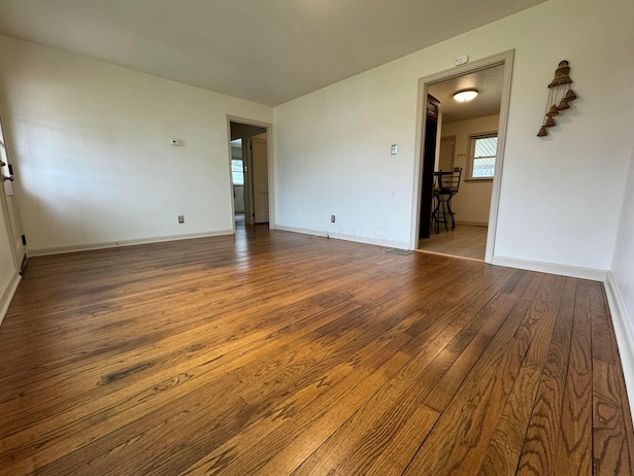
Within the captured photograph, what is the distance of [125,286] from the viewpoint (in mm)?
2179

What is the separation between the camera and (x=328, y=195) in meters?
4.43

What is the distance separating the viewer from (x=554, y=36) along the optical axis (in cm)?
225

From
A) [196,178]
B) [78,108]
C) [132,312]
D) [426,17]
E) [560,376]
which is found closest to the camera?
[560,376]

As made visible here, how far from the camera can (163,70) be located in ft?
12.0

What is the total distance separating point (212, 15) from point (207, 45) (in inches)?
23.1

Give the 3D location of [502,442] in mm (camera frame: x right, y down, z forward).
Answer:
(575, 633, 814)

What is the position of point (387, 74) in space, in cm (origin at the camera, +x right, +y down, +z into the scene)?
(92, -214, 343)

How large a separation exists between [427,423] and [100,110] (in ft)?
15.4

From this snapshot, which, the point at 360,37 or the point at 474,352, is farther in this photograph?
the point at 360,37

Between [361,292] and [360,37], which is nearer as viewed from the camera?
[361,292]

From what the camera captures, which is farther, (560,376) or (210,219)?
(210,219)

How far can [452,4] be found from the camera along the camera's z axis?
229 centimetres

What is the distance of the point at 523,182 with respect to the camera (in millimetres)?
2529

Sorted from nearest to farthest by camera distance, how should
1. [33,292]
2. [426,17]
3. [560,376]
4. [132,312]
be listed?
[560,376] → [132,312] → [33,292] → [426,17]

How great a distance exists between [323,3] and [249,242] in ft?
9.81

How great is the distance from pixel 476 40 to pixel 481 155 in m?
4.06

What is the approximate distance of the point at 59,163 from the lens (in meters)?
3.27

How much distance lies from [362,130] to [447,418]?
11.9 feet

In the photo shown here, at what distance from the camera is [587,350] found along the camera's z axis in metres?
1.27

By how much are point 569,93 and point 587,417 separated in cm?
254

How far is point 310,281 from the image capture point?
2.31 m

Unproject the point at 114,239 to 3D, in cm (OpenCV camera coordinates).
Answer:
(-282, 2, 373)
